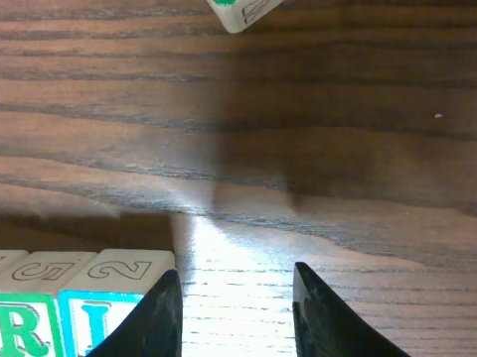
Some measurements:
If I wanted my jaws lined up with the wooden block located at 102,294, how far would I slide sideways?
Answer: Left 39 millimeters.
